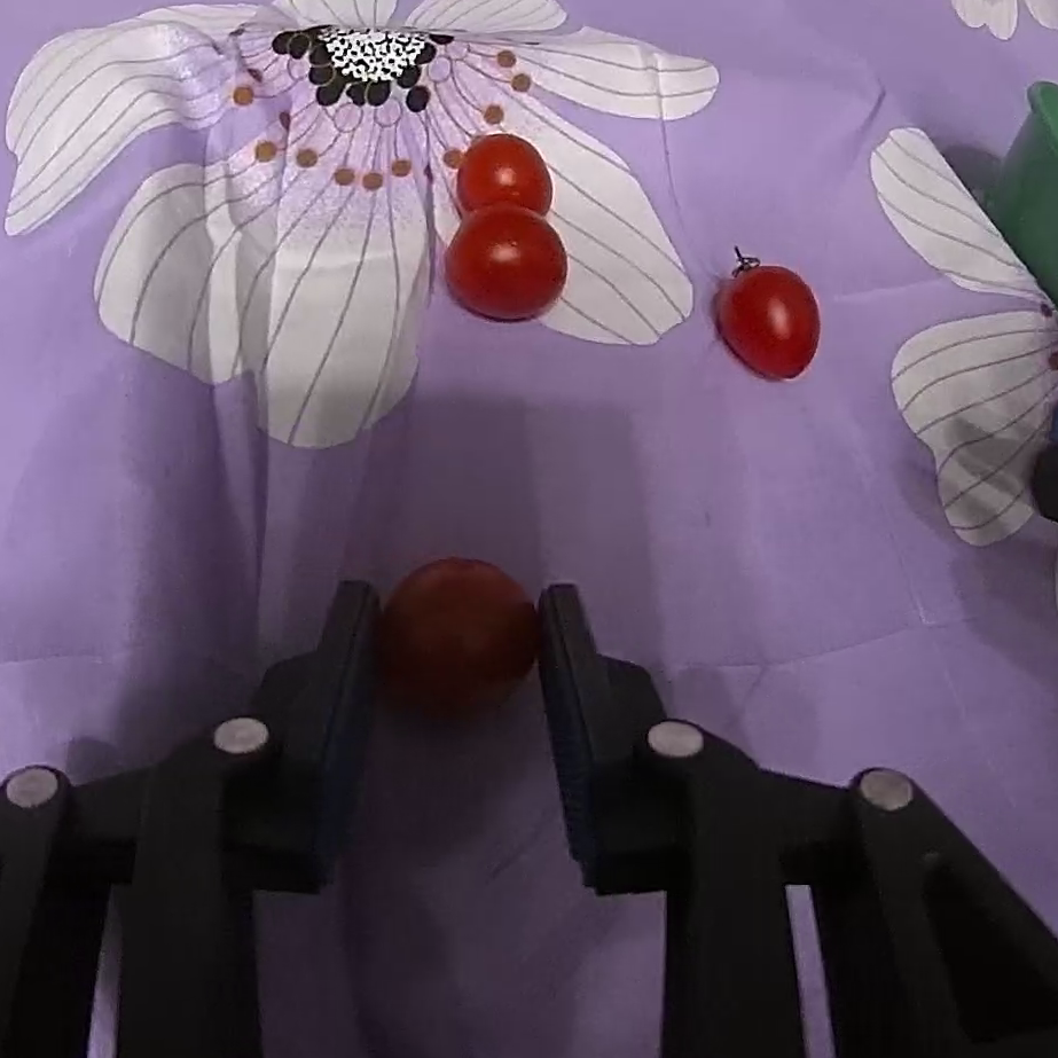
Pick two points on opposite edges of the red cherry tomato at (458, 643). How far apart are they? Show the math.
Real size ≈ 2.7 cm
Opposite edges: (458, 557), (458, 719)
Size in the image = 719 - 557 = 162 px
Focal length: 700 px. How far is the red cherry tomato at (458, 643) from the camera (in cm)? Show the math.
Depth = focal length · real size / size in the image = 700 · 2.7 / 162 = 11.7 cm
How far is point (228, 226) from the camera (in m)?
0.158
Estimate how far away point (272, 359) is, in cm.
15.2
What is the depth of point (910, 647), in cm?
14.2
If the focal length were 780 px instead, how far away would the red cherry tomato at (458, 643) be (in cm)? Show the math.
Depth = focal length · real size / size in the image = 780 · 2.7 / 162 = 13.0 cm
